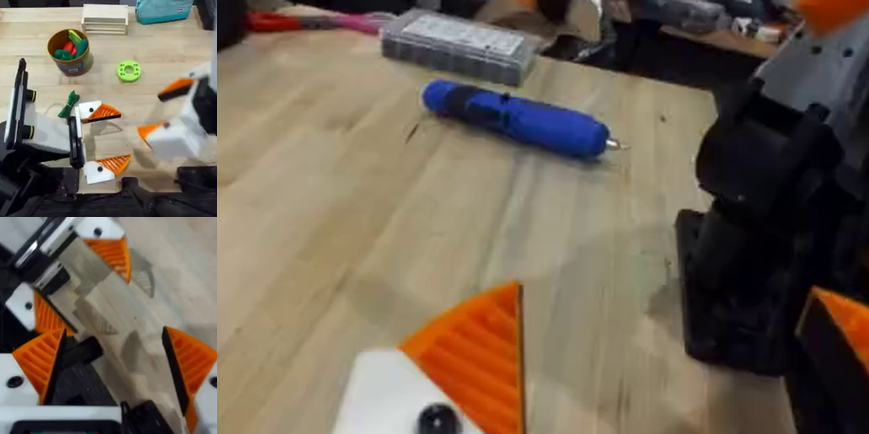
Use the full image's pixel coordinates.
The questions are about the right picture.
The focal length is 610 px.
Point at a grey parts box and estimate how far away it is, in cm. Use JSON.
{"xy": [462, 44], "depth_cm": 78.4}
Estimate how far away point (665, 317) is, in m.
0.461
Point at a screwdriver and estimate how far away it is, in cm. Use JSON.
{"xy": [516, 120], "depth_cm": 63.7}
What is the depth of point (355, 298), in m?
0.421
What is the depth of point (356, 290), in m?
0.428
